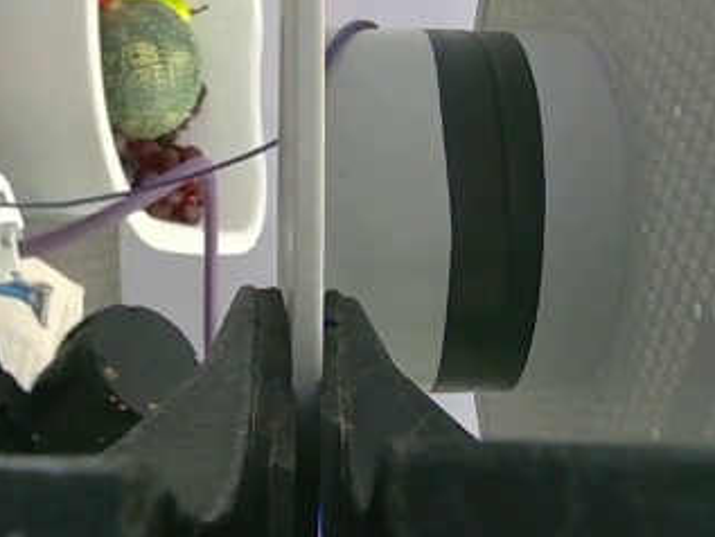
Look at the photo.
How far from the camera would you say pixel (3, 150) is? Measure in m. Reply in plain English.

The depth at pixel (3, 150) is 0.526 m.

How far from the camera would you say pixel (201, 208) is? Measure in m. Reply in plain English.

The depth at pixel (201, 208) is 0.735 m.

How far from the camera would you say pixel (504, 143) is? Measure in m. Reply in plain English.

The depth at pixel (504, 143) is 0.183 m.

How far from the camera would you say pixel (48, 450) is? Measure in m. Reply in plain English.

The depth at pixel (48, 450) is 0.359 m.

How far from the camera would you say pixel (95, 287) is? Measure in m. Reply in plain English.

The depth at pixel (95, 287) is 0.797 m.

